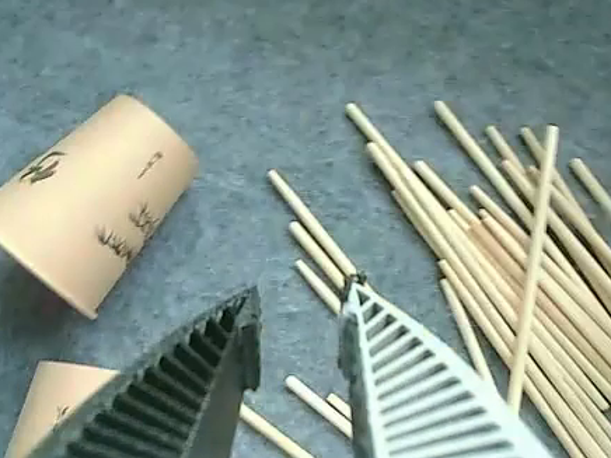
How far is the spot at <205, 255> from where the picture was taken? (in metres) Roughly is fine. Tell me briefly. 0.32 m from the camera.
How far is the loose cup at <87, 200> from where the picture was taken? (in metres) Roughly is fine. Tell me briefly. 0.26 m from the camera.
How far is the spot at <187, 95> from where the picture was taken? (in metres) Roughly is fine. Tell me briefly. 0.34 m from the camera.
How far is the spot at <430, 408> from where the picture was taken? (in metres) Roughly is fine. Tell me briefly. 0.10 m from the camera.
How far is the spot at <194, 122> from where the picture was taken? (in metres) Roughly is fine. Tell me briefly. 0.33 m from the camera.
How far is the spot at <566, 430> from where the picture was taken? (in metres) Roughly is fine. Tell me briefly. 0.30 m from the camera.
Camera distance of the spot at <238, 81>? (in metres) Roughly is fine. Tell me briefly. I'd estimate 0.34 m.
How far away from the viewer does the spot at <21, 227> sit? (in metres) Roughly is fine. Tell me briefly. Around 0.25 m.
